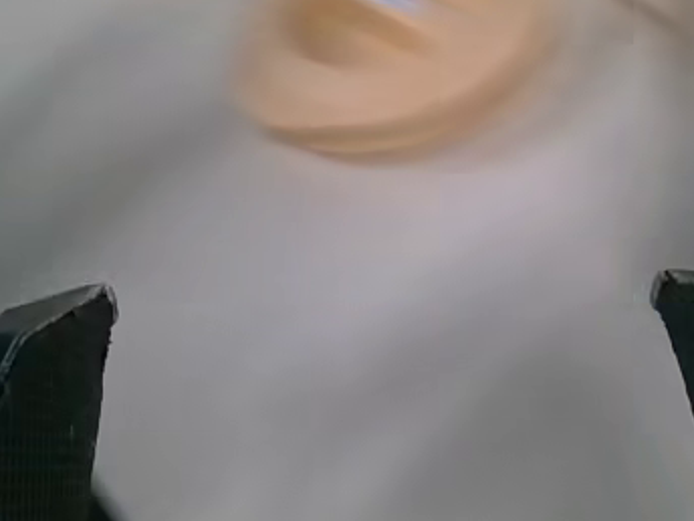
How far does the surface at 594,37 lie from the point of view of this shot in inches? Just the number.
Answer:
12.7
how far between the surface at 594,37 and the surface at 275,81
In inches, please. Just the number.
Answer:
5.0
Tell me the distance from the viewpoint to the surface at 275,81. In inches, please. Just the number.
Answer:
12.5
Who's closer to the camera, the surface at 543,150 or the surface at 35,352?
Answer:
surface at 35,352
what is distance of the surface at 279,41 to the camera
In inches, please. Just the number.
Answer:
12.9
Give an estimate of the distance between the surface at 279,41 and the surface at 543,150. In inches, please. Just the number.
Answer:
4.6
Identify whichever of the surface at 366,21 and the surface at 315,433 lies farther from the camera.
Answer:
surface at 366,21
